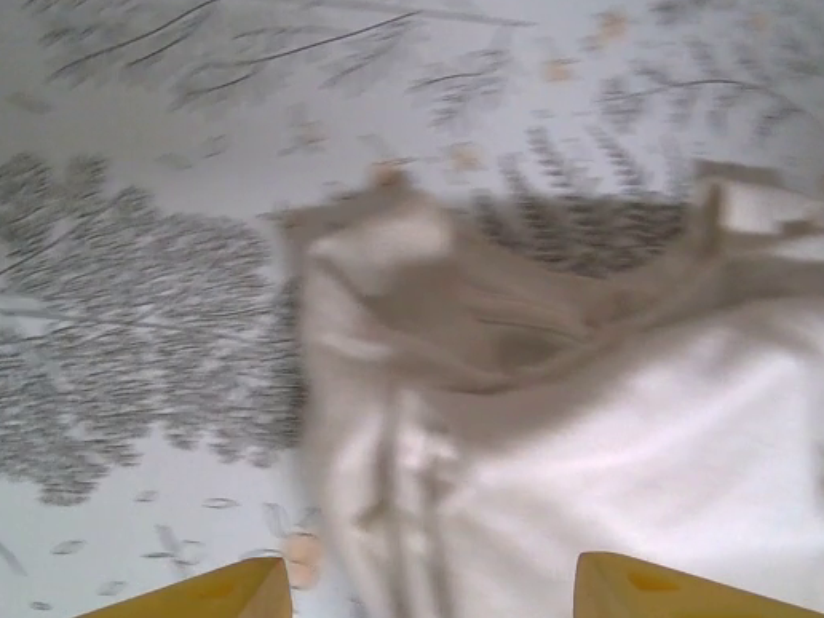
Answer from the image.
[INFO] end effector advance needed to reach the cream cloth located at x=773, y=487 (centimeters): 10
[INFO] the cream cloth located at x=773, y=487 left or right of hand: right
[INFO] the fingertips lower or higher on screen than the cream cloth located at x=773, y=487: lower
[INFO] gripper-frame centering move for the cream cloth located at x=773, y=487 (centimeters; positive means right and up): 12, -6
